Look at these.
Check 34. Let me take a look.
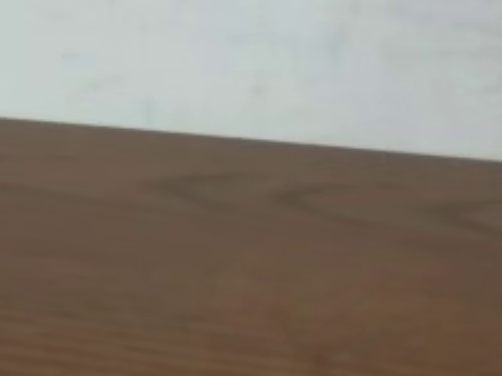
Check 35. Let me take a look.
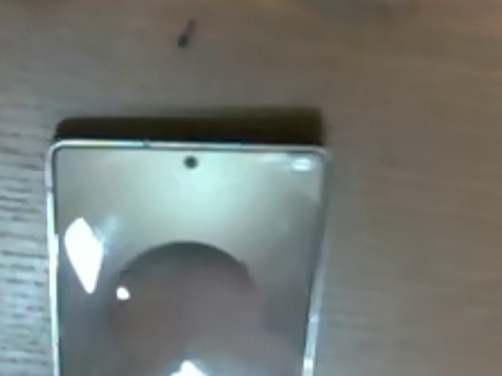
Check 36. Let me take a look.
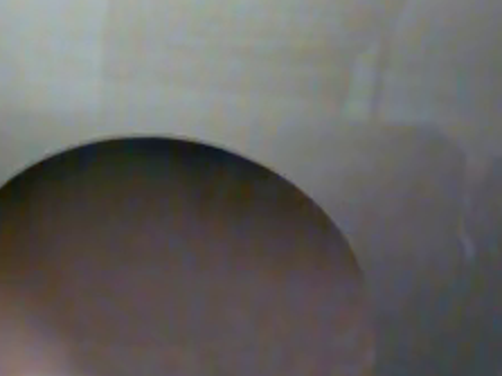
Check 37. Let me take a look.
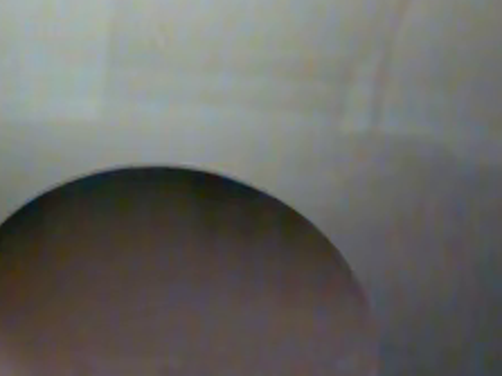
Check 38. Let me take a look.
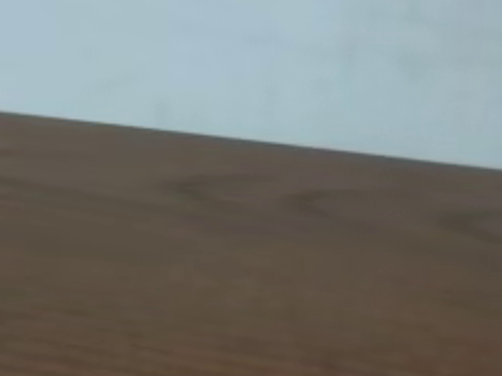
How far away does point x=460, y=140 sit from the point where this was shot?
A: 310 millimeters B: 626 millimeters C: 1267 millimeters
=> B: 626 millimeters
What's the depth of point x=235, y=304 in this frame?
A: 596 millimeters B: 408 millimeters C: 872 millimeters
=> B: 408 millimeters
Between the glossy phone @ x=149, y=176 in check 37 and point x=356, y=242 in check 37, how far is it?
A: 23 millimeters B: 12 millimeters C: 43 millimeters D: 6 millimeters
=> A: 23 millimeters
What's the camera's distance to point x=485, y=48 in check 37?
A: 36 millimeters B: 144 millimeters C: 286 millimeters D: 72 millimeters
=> D: 72 millimeters
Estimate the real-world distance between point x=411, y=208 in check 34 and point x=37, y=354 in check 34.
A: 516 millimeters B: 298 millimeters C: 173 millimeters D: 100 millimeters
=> B: 298 millimeters
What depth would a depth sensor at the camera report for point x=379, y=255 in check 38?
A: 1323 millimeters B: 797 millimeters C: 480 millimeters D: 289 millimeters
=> C: 480 millimeters
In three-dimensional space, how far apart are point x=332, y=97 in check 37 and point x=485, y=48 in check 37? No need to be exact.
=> 15 millimeters
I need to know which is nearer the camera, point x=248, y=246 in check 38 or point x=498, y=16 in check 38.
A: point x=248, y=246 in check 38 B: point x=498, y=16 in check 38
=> A: point x=248, y=246 in check 38
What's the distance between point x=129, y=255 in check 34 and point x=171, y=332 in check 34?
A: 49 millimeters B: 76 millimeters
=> B: 76 millimeters
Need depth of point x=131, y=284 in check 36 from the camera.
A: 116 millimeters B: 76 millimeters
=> B: 76 millimeters
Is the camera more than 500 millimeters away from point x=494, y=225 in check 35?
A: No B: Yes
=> A: No
